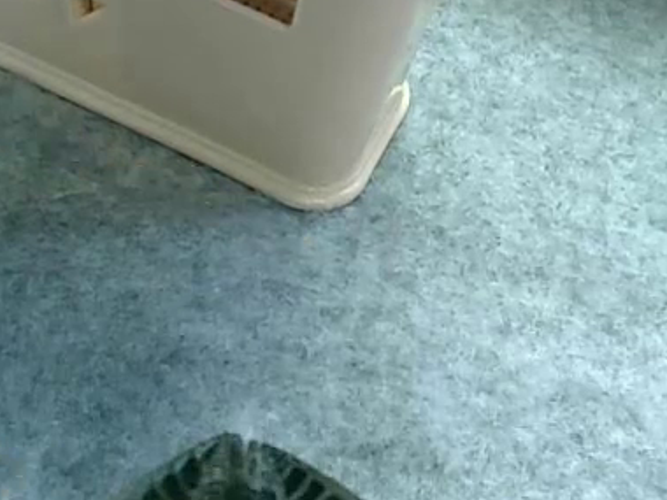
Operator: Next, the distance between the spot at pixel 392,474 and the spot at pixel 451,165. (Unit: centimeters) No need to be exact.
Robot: 11 centimeters.
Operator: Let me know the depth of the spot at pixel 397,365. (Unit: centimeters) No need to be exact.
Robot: 21 centimeters.
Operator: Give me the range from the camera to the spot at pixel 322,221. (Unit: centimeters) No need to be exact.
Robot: 23 centimeters.
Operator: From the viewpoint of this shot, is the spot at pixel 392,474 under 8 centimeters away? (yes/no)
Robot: No.
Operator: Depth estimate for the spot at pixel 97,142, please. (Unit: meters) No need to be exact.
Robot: 0.23 meters.
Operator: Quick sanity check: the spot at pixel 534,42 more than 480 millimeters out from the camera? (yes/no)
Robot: No.
